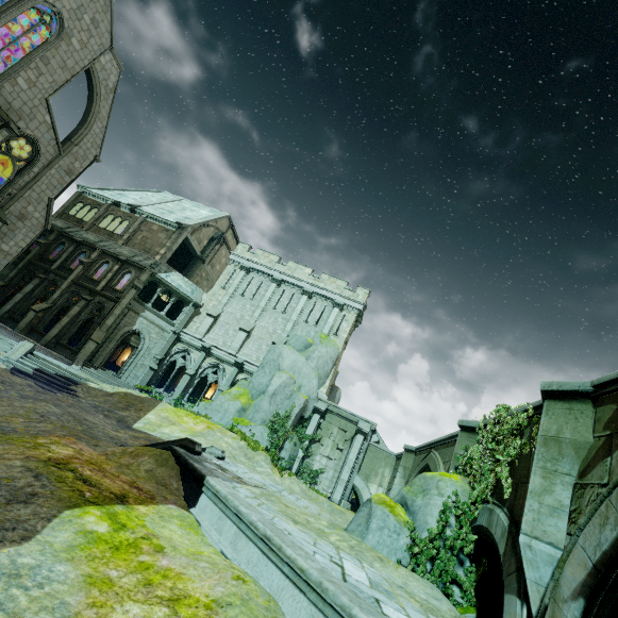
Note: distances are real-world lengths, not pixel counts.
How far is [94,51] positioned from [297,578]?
1274 inches

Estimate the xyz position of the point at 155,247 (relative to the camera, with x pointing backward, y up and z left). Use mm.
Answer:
(-31215, 5644, 14100)

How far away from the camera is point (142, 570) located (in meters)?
4.83

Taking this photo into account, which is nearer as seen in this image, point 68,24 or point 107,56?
point 68,24

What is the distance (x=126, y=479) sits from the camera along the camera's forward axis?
8.05 metres

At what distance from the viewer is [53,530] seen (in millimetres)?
4958

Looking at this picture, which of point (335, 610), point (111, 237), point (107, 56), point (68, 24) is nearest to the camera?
point (335, 610)

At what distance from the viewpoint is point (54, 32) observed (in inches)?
846

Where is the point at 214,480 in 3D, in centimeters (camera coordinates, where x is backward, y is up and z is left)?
(-813, -414, 230)

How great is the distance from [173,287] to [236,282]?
5.55 m

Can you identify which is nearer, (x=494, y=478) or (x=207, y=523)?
(x=207, y=523)

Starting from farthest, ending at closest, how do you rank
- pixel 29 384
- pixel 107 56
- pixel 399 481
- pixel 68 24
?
pixel 107 56 > pixel 68 24 > pixel 399 481 > pixel 29 384

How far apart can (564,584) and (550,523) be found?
38.3 inches

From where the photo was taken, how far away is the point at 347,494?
76.9 ft

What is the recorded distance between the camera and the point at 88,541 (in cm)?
500

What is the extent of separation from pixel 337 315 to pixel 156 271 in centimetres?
1604

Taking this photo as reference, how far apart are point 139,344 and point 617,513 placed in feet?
96.8

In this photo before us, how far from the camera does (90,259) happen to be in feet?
95.8

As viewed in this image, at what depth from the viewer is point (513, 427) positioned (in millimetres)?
8772

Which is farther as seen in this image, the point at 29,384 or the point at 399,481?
the point at 399,481

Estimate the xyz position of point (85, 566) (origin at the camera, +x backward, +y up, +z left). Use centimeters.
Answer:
(-448, -345, 300)

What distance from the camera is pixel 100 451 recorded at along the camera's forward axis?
942 centimetres

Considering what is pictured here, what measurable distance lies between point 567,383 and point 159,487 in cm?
962
